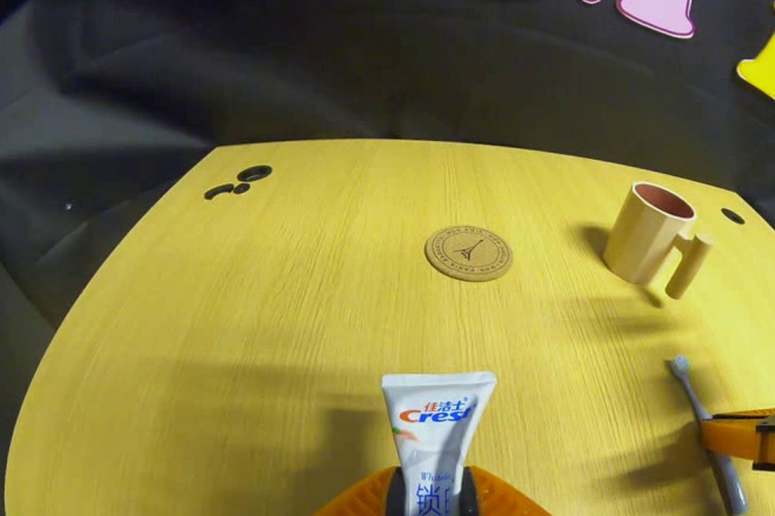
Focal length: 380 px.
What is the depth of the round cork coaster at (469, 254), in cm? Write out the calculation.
Physical span ≈ 9.5 cm
Edges: (423, 253), (512, 253)
Span in the image = 512 − 423 = 89 px
Depth = focal length × physical span ÷ span in the image = 380 × 9.5 ÷ 89 = 40.6 cm
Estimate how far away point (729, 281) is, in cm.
40.6
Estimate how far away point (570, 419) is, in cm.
26.6
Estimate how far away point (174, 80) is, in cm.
35.1
